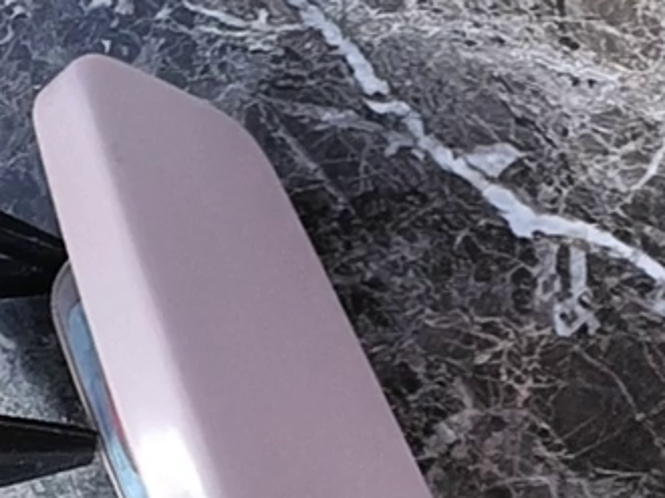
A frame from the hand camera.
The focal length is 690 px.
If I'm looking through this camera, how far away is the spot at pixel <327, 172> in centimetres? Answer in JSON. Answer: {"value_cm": 18.4}
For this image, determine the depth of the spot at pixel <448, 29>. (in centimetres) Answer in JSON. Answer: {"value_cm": 17.6}
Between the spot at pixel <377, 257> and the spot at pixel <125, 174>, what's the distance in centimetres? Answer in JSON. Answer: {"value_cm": 7.8}
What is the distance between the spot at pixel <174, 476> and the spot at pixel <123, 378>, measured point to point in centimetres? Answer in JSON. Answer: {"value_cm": 1.8}
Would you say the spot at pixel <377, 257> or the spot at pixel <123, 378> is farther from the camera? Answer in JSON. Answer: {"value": "spot at pixel <377, 257>"}
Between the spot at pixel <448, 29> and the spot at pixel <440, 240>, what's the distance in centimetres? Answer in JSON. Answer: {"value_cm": 5.6}
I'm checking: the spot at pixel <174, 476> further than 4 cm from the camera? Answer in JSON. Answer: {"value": true}
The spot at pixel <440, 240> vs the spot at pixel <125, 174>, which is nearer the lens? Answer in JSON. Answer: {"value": "spot at pixel <125, 174>"}
